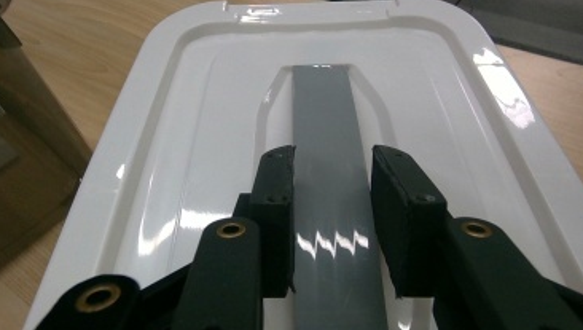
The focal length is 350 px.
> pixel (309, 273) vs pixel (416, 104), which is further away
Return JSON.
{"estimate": "pixel (416, 104)"}
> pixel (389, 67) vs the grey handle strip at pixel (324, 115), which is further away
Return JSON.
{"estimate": "pixel (389, 67)"}
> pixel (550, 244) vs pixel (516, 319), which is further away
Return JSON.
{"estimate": "pixel (550, 244)"}
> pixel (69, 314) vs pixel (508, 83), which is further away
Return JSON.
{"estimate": "pixel (508, 83)"}
